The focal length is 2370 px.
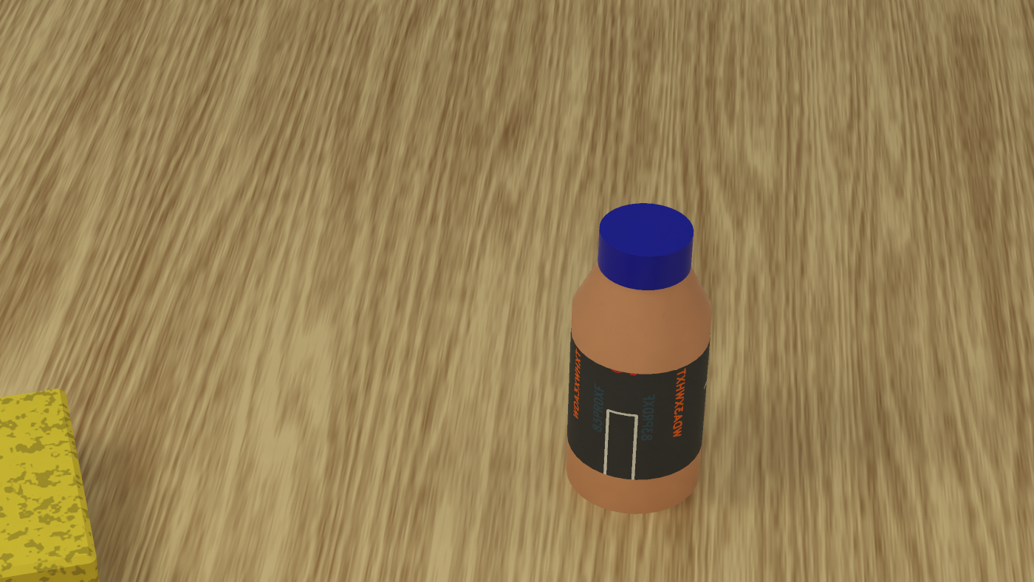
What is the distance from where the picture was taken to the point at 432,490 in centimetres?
79.9

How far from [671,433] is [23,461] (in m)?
0.210

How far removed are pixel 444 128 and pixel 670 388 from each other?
0.257 metres

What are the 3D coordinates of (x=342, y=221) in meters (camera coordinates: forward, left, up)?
(0.929, 0.069, 0.027)

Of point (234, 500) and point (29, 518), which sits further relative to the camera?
point (234, 500)

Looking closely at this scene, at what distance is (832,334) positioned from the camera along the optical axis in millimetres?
874

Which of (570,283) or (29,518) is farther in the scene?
(570,283)

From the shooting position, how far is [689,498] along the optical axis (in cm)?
79.8

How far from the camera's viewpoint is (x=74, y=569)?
0.726 m

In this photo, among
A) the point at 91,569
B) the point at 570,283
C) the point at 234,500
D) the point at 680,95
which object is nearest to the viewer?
the point at 91,569

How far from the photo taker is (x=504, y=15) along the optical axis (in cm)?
106.4

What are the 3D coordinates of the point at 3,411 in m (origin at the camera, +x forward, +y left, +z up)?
(0.782, 0.170, -0.040)

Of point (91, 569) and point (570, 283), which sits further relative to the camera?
point (570, 283)

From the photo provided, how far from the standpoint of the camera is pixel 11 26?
104.9 centimetres

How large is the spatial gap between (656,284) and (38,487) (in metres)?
0.206

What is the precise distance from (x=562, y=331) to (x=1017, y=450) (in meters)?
0.170

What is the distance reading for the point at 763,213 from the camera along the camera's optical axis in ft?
3.079

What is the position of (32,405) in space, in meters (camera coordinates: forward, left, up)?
(0.785, 0.160, -0.038)

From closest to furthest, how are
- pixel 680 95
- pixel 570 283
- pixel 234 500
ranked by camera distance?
pixel 234 500 < pixel 570 283 < pixel 680 95

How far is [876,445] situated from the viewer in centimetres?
82.2

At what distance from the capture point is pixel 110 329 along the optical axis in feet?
2.855

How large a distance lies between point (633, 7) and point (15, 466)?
0.420 m

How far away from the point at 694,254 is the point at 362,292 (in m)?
0.130
